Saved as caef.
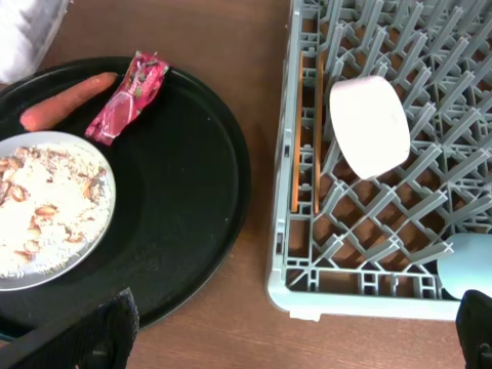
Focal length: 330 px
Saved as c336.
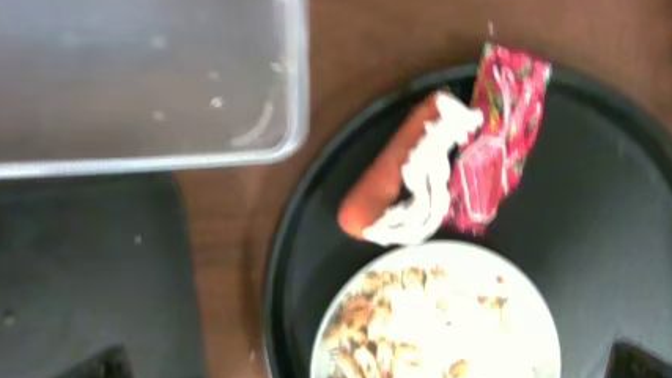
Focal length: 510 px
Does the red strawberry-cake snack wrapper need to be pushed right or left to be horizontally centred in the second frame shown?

Left.

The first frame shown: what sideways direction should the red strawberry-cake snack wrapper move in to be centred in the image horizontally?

Right.

